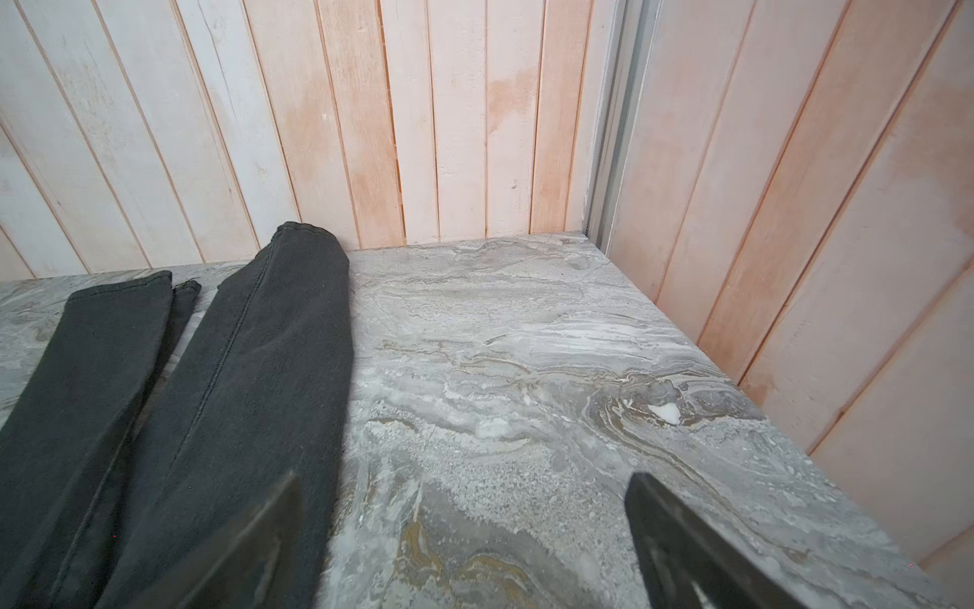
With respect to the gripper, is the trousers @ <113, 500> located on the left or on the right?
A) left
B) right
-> A) left
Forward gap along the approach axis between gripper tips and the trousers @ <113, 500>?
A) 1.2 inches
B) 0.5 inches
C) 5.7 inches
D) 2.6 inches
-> D) 2.6 inches
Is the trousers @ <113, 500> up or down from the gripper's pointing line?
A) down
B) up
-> A) down
